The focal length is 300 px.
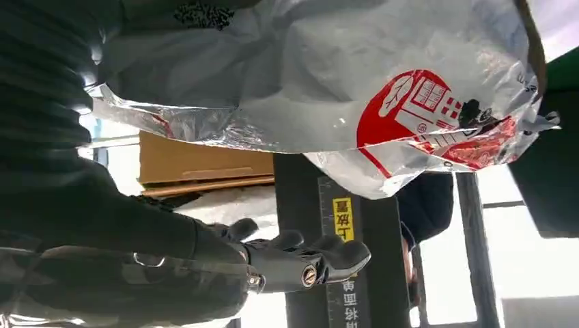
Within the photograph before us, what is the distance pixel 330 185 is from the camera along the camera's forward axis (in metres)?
0.399

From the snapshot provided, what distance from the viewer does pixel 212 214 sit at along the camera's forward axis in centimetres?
45.2

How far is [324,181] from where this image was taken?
400mm

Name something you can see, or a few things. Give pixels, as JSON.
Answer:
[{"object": "parcel", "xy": [328, 95]}]
